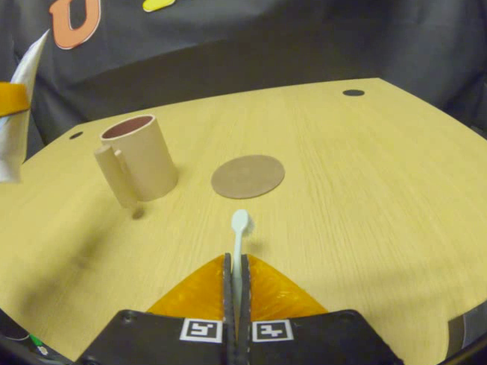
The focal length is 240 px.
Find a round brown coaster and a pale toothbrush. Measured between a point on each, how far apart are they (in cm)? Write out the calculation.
Round brown coaster: pixel (247, 176), depth ~ 29.4 cm
Pale toothbrush: pixel (239, 229), depth ~ 15.5 cm
Difference in the image plane ~ 2.7 cm
Depth difference = 29.4 - 15.5 = 13.9 cm
Straight-line distance = sqrt(difference in the image plane**2 + depth difference**2) = sqrt(2.7**2 + 13.9**2) = 14.2 cm
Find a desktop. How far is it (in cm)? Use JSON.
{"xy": [395, 188], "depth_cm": 21.4}
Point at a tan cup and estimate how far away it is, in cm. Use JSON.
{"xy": [139, 159], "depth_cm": 25.4}
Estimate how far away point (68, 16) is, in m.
0.608
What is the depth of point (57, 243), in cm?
21.7
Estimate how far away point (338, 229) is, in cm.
18.9
